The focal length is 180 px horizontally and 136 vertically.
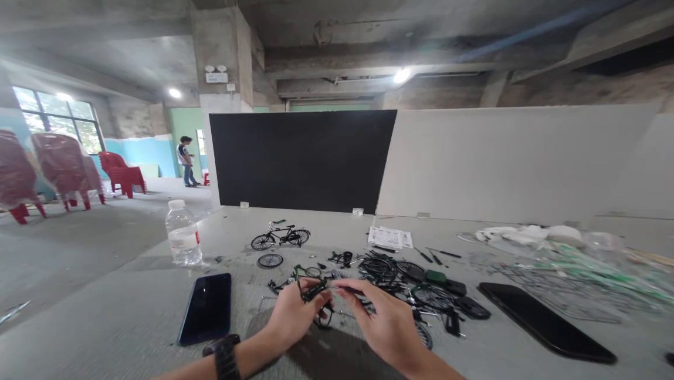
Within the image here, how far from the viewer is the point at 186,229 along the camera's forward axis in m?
0.396

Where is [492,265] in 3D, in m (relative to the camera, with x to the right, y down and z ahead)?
(0.413, 0.281, 0.649)

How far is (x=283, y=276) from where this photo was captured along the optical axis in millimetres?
412

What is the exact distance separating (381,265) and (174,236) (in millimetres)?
548

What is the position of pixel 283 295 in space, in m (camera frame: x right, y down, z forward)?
(-0.088, 0.230, 0.285)

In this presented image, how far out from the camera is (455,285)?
49.2cm

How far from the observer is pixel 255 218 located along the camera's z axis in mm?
731

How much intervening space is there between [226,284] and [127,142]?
25.418ft

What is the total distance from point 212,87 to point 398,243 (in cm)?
241.8

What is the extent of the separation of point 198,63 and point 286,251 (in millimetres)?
2486

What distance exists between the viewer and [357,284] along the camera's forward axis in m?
0.275

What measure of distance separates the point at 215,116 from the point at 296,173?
53.1 centimetres

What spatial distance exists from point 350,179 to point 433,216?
454 mm

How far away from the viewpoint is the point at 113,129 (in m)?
3.965

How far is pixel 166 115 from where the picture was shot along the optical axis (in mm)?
4053

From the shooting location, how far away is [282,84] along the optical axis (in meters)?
3.281

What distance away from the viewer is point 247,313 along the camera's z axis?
0.302 metres

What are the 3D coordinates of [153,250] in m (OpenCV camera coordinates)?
(-0.537, 0.241, 0.412)
